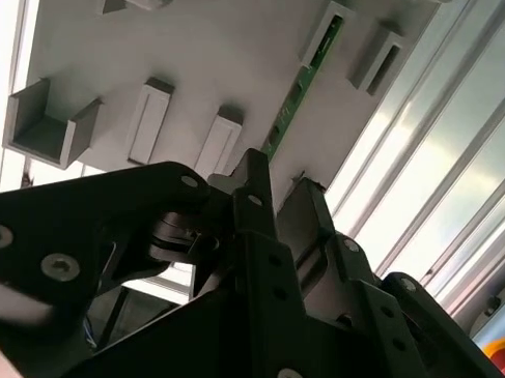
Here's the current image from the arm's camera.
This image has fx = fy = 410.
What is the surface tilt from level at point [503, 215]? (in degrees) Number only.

0

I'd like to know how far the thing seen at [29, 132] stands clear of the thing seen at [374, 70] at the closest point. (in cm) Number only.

15

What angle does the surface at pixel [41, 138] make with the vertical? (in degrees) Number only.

6

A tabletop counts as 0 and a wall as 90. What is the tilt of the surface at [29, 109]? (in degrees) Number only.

87

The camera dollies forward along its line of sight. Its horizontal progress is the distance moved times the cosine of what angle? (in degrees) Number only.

62

